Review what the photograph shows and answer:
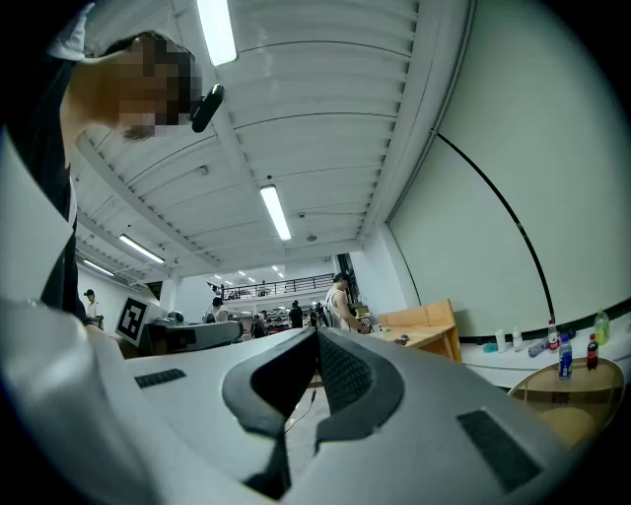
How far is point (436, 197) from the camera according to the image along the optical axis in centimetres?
141.2

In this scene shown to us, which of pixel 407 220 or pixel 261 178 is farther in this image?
pixel 407 220

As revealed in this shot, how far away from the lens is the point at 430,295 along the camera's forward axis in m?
1.765

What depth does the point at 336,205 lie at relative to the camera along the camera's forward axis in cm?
255.7

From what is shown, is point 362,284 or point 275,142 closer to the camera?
point 275,142

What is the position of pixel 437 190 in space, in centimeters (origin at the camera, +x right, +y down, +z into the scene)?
(138.4, -74.7, 137.2)

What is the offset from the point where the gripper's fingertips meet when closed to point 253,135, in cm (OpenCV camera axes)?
(-70.5, -136.4, 118.1)

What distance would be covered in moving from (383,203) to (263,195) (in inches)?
72.28

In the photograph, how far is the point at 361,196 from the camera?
2427 mm

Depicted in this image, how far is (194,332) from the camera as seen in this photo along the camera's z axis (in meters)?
0.137

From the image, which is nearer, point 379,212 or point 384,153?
point 384,153

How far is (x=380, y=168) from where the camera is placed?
192.9 cm

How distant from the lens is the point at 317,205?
248.5 centimetres

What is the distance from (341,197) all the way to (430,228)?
1448 mm

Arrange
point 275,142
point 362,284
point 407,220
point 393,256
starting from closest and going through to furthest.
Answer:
1. point 275,142
2. point 407,220
3. point 393,256
4. point 362,284

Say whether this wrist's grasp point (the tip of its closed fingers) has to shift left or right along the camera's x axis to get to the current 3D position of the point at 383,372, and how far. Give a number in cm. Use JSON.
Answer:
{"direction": "right", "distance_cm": 3.6}

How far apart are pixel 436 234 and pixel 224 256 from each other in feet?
14.314

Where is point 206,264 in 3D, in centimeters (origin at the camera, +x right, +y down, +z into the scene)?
(-307.0, 27.6, 347.4)

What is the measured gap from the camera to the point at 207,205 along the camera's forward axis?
1.988 m

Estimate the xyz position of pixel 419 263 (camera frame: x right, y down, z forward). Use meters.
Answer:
(1.502, 0.135, 1.952)

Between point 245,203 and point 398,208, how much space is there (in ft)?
8.194

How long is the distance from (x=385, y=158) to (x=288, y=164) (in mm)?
1355

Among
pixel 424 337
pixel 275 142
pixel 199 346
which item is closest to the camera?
pixel 199 346

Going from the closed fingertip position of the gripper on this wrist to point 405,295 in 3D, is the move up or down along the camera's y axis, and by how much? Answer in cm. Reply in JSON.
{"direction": "down", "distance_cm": 59.0}

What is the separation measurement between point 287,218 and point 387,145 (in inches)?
78.52

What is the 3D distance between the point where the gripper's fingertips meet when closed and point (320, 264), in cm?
467.0

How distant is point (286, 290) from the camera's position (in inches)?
179.49
